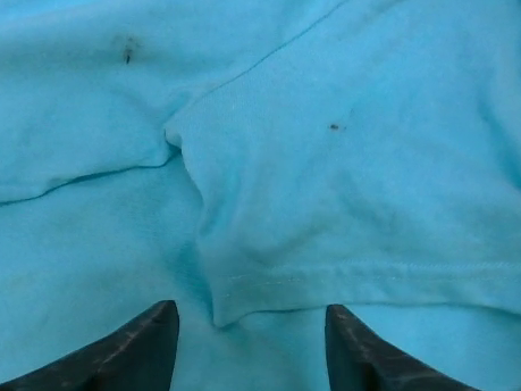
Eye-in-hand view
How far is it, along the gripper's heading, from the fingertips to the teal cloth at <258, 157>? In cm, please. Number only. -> 6.1
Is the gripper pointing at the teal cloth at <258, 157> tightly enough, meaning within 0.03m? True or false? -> true
